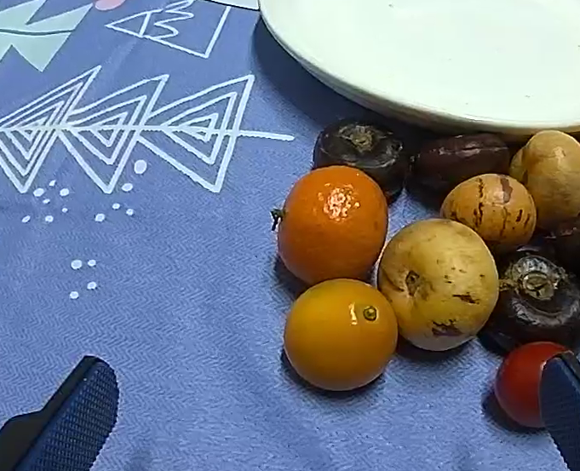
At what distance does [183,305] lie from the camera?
207 millimetres

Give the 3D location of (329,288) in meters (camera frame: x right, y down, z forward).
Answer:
(0.013, 0.017, 0.170)

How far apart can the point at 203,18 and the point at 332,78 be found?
151 millimetres

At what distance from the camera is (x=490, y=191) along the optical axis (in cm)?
18.4

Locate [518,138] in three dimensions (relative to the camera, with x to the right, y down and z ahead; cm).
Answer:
(10.0, -4.2, 21.3)

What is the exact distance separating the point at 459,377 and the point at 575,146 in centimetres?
10.6

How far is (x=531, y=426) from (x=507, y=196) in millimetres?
85

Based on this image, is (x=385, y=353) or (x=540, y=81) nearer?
(x=385, y=353)

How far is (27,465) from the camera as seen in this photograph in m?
0.076

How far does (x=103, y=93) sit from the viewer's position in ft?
0.963

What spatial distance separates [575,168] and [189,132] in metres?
0.187

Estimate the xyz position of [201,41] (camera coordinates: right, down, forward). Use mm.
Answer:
(-59, -124, 319)

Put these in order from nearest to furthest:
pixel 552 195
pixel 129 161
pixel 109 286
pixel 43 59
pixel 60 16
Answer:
pixel 552 195 → pixel 109 286 → pixel 129 161 → pixel 43 59 → pixel 60 16

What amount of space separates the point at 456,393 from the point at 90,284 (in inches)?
6.11

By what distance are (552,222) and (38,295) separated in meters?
0.221

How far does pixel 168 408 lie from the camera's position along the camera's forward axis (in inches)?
7.06

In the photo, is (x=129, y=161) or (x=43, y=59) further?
(x=43, y=59)

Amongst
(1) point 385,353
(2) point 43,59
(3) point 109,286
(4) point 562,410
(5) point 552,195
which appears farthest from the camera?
(2) point 43,59

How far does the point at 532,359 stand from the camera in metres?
0.155

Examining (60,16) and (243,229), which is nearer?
(243,229)

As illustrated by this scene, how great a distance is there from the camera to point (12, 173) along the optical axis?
0.258 metres

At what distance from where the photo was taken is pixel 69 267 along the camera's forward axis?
0.726 ft

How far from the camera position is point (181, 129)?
0.268 m
